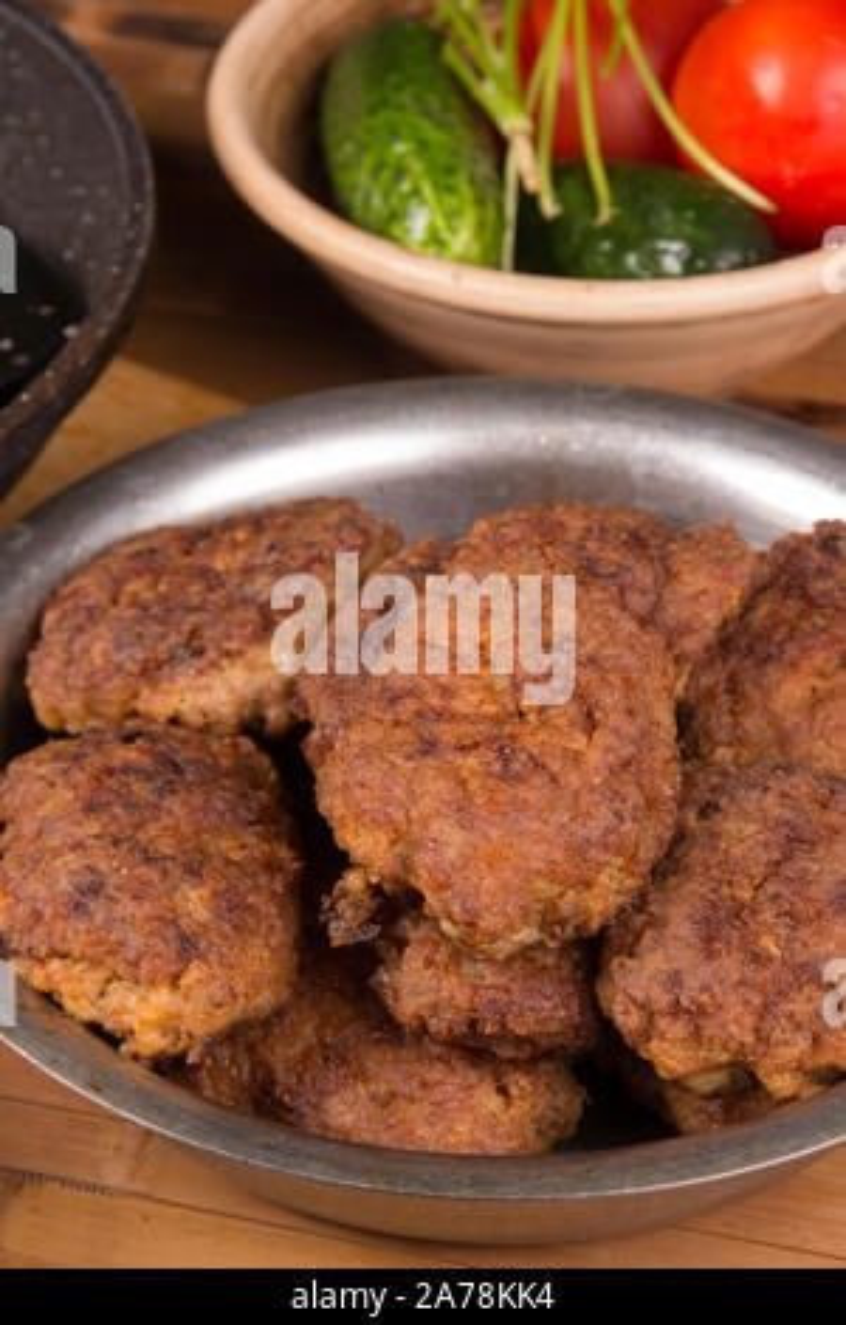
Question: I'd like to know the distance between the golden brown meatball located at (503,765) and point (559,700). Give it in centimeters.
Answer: 2.3

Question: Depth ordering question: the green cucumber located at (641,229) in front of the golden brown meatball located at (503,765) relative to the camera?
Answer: nope

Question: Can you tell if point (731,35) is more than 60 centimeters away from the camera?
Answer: yep

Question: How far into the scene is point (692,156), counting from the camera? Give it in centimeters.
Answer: 80.3

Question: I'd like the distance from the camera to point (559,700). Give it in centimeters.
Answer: 57.3

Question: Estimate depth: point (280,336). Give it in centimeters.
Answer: 85.8

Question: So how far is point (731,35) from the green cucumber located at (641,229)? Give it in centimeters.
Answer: 8.7

